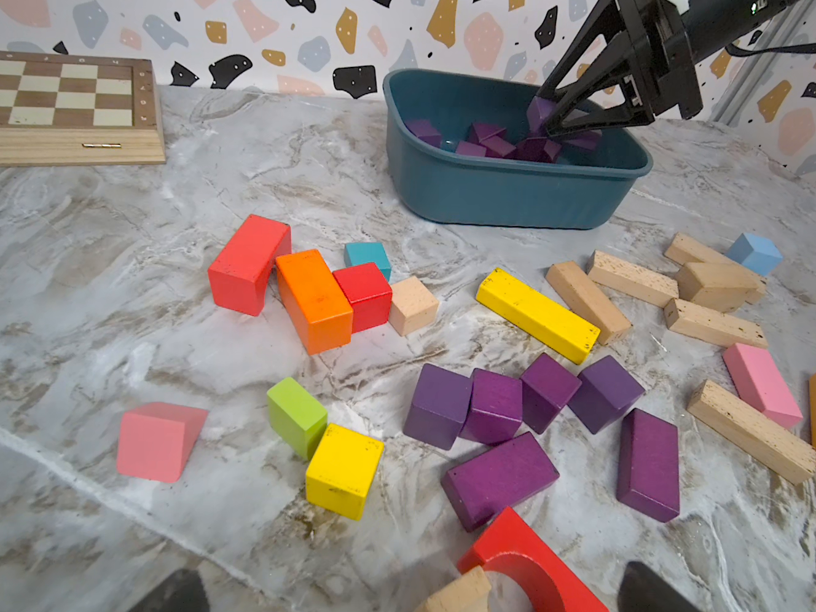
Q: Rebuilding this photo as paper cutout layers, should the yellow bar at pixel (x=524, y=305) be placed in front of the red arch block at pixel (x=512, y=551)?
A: no
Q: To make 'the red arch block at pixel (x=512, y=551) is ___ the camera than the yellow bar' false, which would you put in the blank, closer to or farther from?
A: farther from
